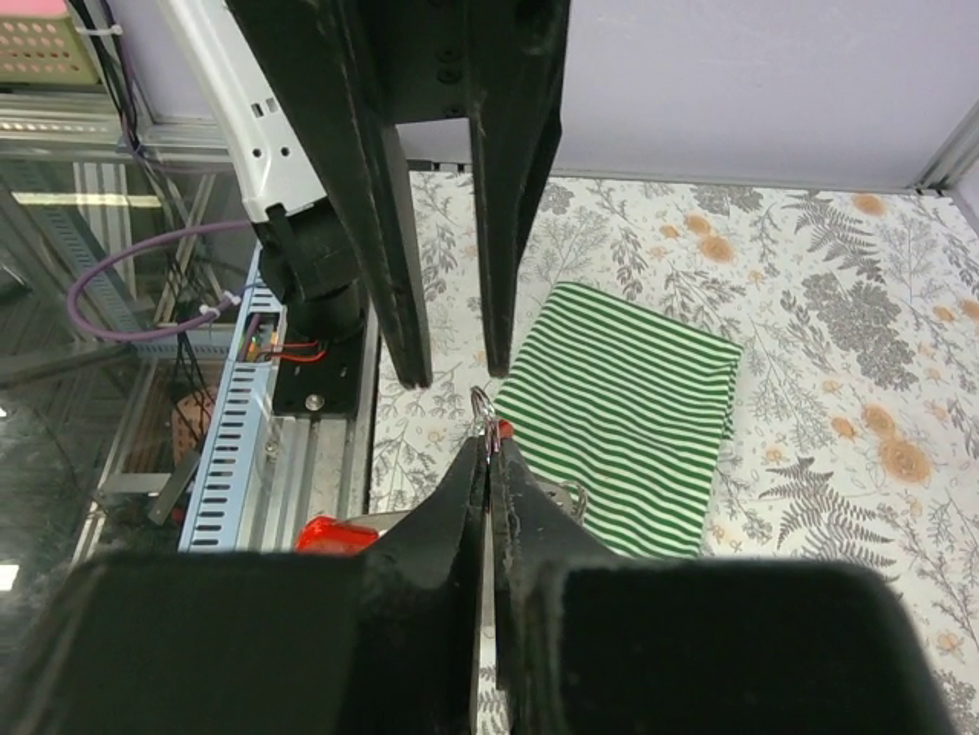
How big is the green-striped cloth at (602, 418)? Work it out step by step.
Physical size ~ 18.8 cm
Endpoints: (506, 381), (715, 463)
Size in pixels = sqrt((715 - 506)**2 + (463 - 381)**2) = 225 px
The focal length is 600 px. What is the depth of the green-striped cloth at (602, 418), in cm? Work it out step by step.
Depth = focal length * physical size / size in pixels = 600 * 18.8 / 225 = 50.1 cm
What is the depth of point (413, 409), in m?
0.514
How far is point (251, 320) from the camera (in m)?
0.553
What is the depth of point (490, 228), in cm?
13.0
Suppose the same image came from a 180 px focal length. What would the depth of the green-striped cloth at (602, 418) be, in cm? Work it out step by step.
Depth = focal length * physical size / size in pixels = 180 * 18.8 / 225 = 15.0 cm
